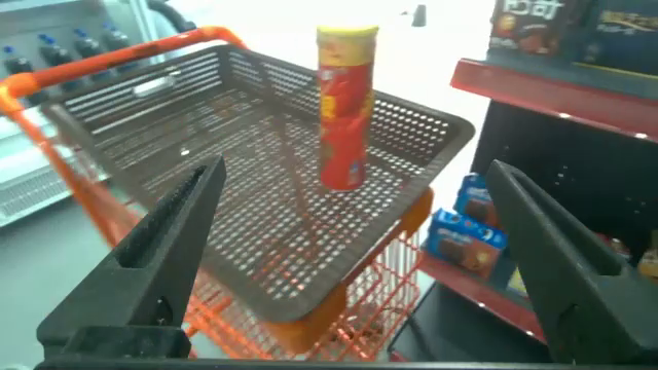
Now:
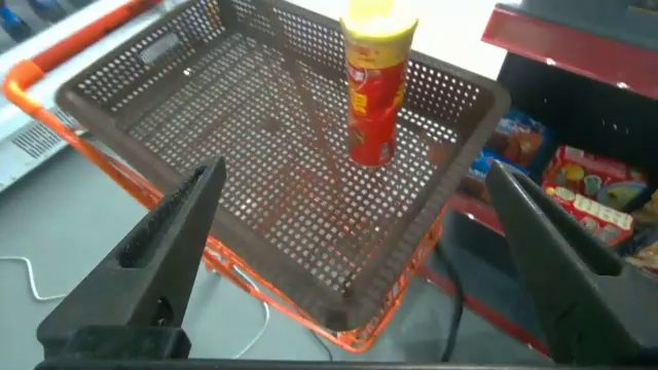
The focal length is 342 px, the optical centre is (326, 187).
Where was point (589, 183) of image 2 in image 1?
hidden
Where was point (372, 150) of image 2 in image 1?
[341, 168]
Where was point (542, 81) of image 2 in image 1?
[513, 148]
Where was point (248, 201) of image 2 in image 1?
hidden
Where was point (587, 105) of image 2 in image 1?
[558, 170]
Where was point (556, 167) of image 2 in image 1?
hidden
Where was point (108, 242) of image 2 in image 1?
hidden
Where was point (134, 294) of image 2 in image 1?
on the gripper
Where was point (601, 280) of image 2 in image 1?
on the gripper
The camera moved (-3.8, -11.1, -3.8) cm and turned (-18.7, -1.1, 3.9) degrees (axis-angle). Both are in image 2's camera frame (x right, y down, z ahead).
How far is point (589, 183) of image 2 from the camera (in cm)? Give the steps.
In image 1: hidden, so can't triangulate
Depth ≈ 66.6 cm
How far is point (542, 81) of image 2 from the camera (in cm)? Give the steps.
In image 1: (513, 148)
Lens distortion: small
With the camera's turn undone = (513, 148) rotated by (18.7, 1.1, -3.9) degrees = (535, 10)
Shift in y = 10 - 81 = -71 px
Pixels from centre = 10 - 187 = -177 px
Depth = (focal length × move down - pixels from centre × move ahead) / shift = (342 × (-11.1) - (-177) × (-3.8)) / (-71) = (-3796.2 - 672.6) / (-71) = -4468.8 / (-71) = 62.9 cm
